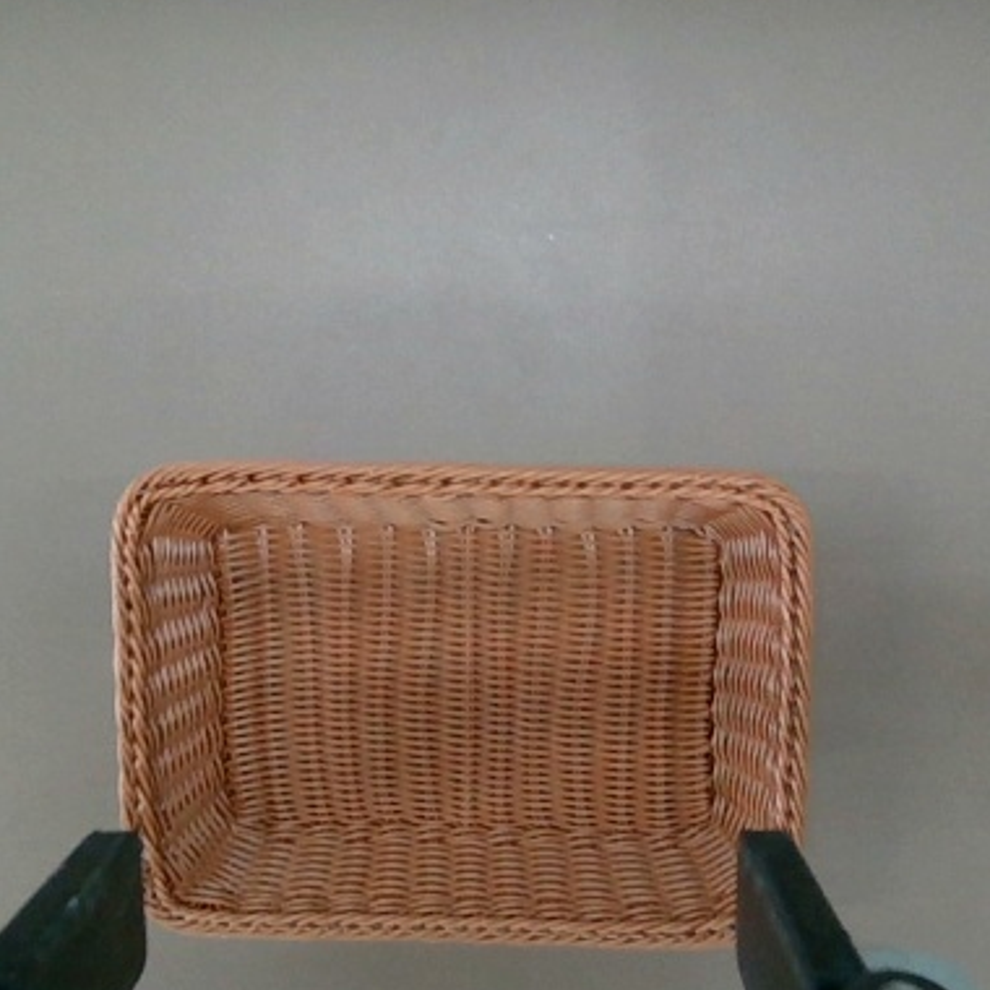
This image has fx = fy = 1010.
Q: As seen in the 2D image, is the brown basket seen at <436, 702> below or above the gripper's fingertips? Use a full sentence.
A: In the 2D image, the brown basket seen at <436, 702> is above the gripper's fingertips.
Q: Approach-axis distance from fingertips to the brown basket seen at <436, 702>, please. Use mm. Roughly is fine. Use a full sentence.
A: To be level with the brown basket seen at <436, 702>, the gripper must still advance 386 mm.
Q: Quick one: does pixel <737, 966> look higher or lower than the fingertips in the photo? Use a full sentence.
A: Pixel <737, 966> is lower in the photo.
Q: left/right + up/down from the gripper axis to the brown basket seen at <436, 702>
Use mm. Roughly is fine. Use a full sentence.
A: The gripper should go 29 mm to the left and 99 mm down.
